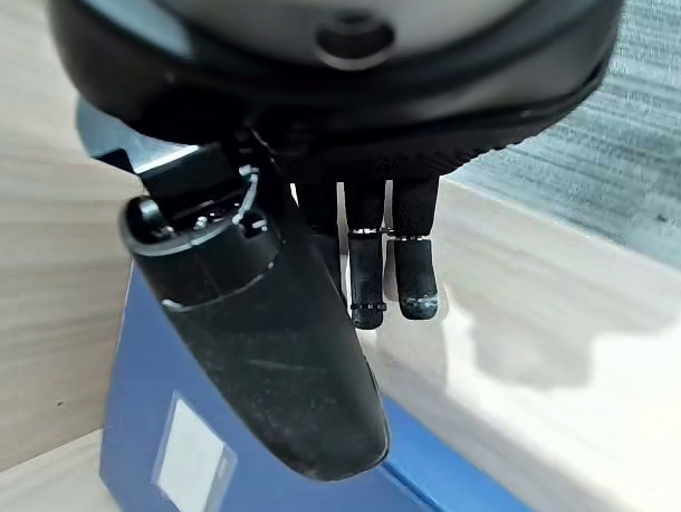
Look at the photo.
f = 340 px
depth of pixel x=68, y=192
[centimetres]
Looks like 22.2 centimetres.

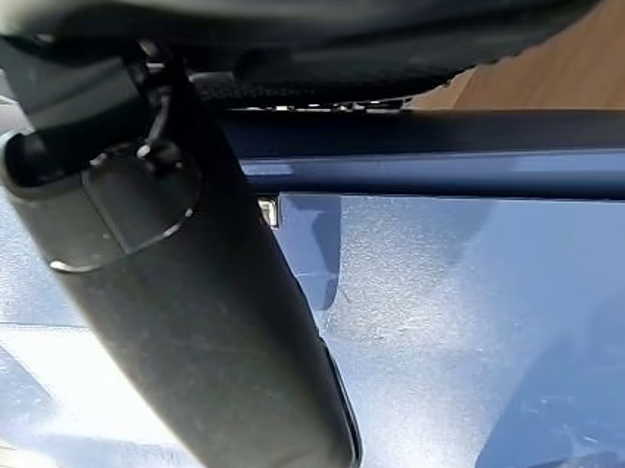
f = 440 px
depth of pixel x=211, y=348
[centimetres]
Looks like 6.5 centimetres.

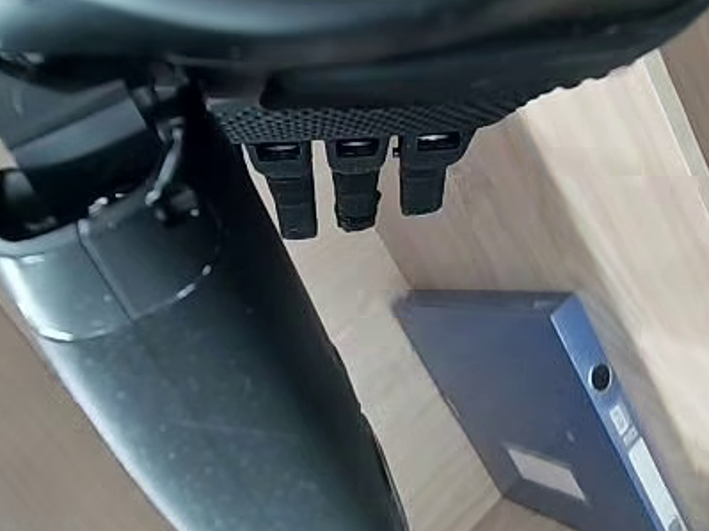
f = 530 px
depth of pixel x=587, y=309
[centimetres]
Looks like 42.9 centimetres.

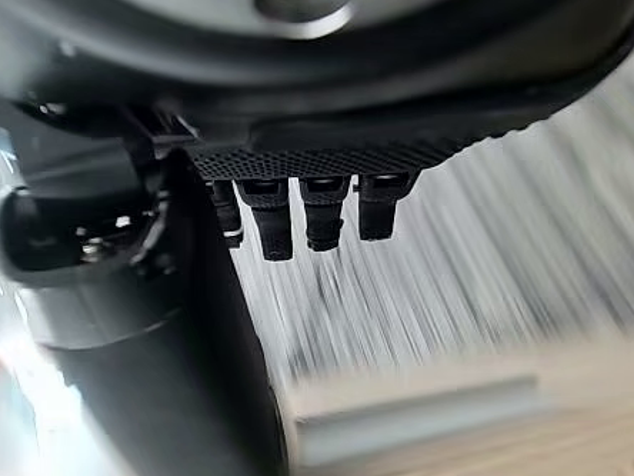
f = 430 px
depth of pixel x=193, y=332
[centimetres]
Looks like 6.0 centimetres.

